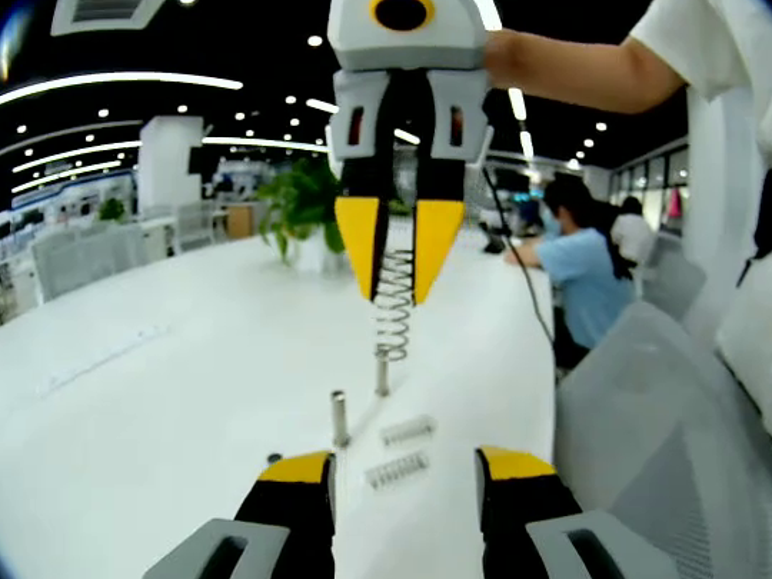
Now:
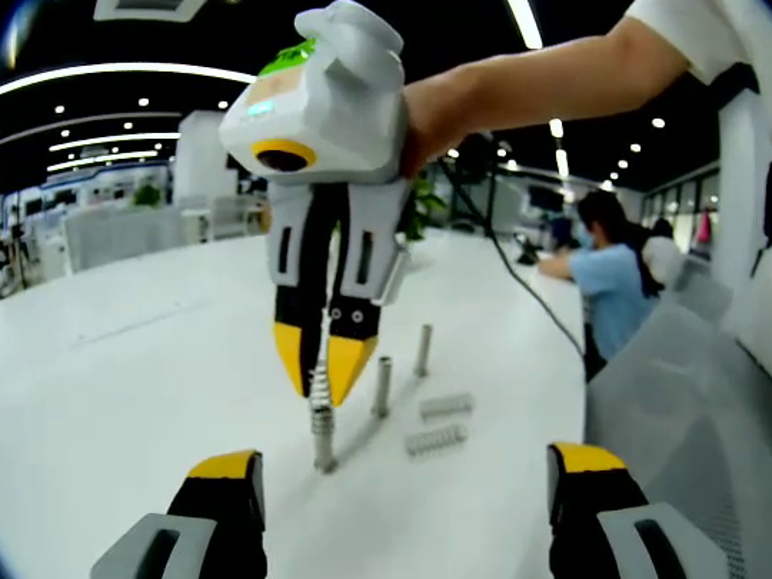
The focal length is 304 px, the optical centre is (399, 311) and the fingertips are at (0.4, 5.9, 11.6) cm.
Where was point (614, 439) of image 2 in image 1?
[581, 452]
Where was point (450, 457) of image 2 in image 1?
[413, 487]
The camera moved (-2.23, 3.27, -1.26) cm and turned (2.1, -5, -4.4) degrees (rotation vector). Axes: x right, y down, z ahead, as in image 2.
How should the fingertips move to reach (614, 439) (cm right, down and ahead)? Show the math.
In image 1: (581, 452)
Lens distortion: large, but it mostly cancels out here
Corrected for the turn = (581, 452) rotated by (-2.1, 5, 4.4) degrees = (610, 490)
Shift in y = 490 - 439 = 51 px
Pixels from centre = 490 - 311 = 179 px
Depth = (focal length · move down - pixels from centre · move ahead) / shift = (304 · 3.27 - 179 · (-1.26)) / 51 = (994.08 - (-225.54)) / 51 = 1219.62 / 51 = 23.9 cm
Right of the camera ≈ 22.6 cm
Down from the camera ≈ 13.5 cm
From the fingertips = (right, down, depth) - fingertips = (22.6, 13.5, 23.9) - (0.4, 5.9, 11.6) = (22.2, 7.6, 12.3) cm
Between the fingers? no
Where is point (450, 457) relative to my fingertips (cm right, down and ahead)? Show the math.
In image 1: (413, 487)
Lens distortion: too large to triangulate
Estimated depth ≈ 22.3 cm
Right of the camera ≈ 4.1 cm
Down from the camera ≈ 11.9 cm
From the fingertips = (right, down, depth) - fingertips = (4.1, 11.9, 22.3) - (0.4, 5.9, 11.6) = (3.7, 6.0, 10.7) cm
Between the fingers? no
